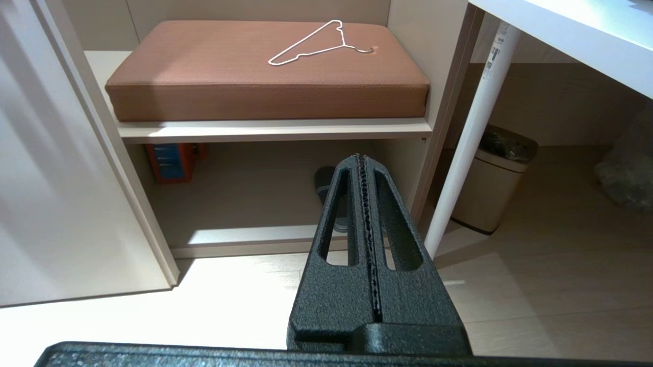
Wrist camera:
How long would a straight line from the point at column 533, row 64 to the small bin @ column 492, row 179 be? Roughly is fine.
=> 0.58 m
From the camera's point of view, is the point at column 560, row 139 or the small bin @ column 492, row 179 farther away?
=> The point at column 560, row 139
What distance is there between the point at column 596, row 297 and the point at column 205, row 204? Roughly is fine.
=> 1.17 m
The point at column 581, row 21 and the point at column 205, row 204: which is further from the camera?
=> The point at column 205, row 204
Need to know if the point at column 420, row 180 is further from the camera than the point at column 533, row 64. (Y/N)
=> N
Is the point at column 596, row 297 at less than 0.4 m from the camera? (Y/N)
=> N
